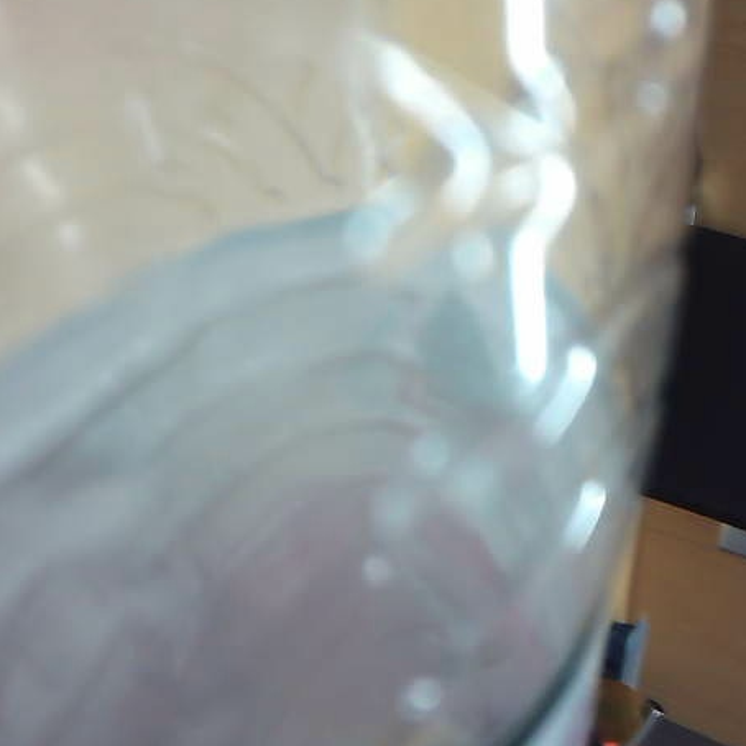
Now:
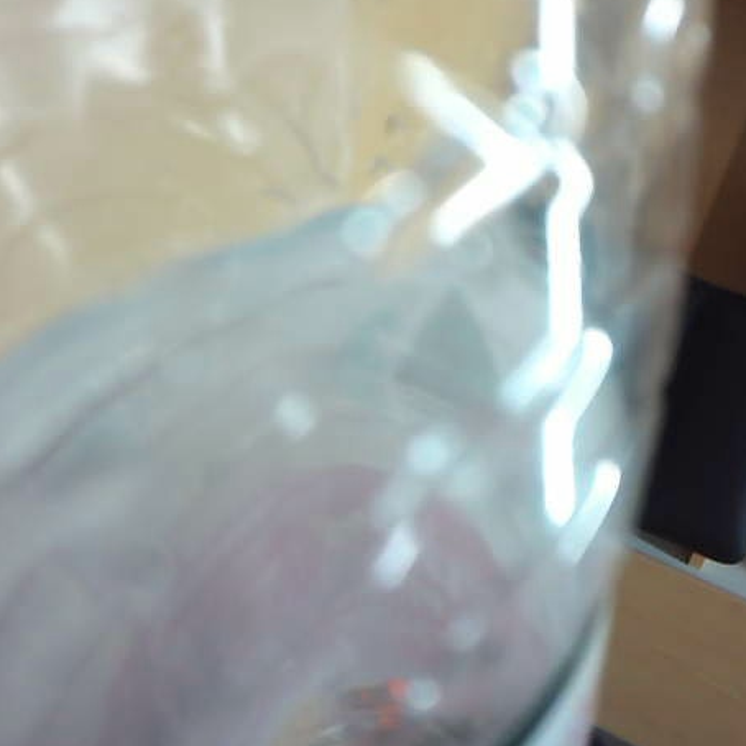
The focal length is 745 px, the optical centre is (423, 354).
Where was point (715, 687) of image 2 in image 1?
out of view
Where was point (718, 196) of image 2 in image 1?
out of view
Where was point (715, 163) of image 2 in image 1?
out of view
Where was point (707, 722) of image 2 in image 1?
out of view
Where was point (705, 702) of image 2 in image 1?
out of view
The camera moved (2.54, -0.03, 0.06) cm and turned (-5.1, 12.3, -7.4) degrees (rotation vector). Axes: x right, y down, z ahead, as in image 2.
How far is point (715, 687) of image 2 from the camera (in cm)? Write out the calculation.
Match in image 1: out of view, so can't triangulate
Estimated depth ≈ 157.2 cm
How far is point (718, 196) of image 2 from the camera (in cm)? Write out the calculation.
Match in image 1: out of view, so can't triangulate
Estimated depth ≈ 152.3 cm
